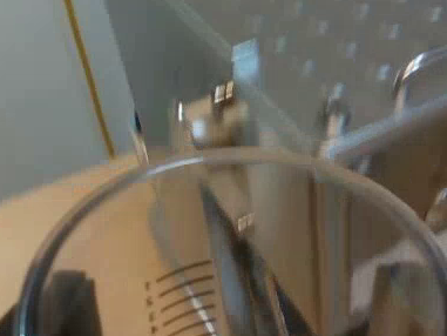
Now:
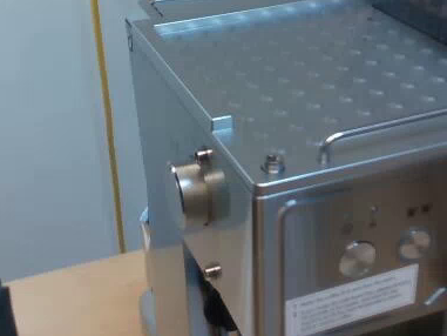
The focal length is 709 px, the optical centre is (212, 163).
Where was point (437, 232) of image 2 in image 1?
out of view
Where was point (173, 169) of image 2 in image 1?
[180, 112]
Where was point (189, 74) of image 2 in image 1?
out of view
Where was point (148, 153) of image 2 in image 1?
[133, 74]
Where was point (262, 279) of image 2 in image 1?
[329, 255]
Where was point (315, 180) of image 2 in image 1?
[395, 127]
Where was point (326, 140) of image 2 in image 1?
[404, 67]
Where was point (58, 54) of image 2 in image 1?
out of view
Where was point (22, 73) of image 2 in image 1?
out of view
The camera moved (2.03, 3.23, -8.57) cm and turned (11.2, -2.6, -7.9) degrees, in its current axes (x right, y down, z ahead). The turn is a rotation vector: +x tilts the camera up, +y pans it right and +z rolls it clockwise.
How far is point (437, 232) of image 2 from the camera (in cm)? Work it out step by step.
In image 1: out of view, so can't triangulate
Estimated depth ≈ 33.1 cm
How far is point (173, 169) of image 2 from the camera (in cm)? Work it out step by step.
In image 1: (180, 112)
Lens distortion: small
With the camera's turn undone = (180, 112) rotated by (-11.2, 2.6, 7.9) degrees = (210, 249)
Shift in y = 249 - 169 = 80 px
Pixels from centre = 249 - 163 = 86 px
Depth = (focal length × move down - pixels from centre × move ahead) / shift = (709 × 3.23 - 86 × (-8.57)) / 80 = (2290.07 - (-737.02)) / 80 = 3027.09 / 80 = 37.8 cm
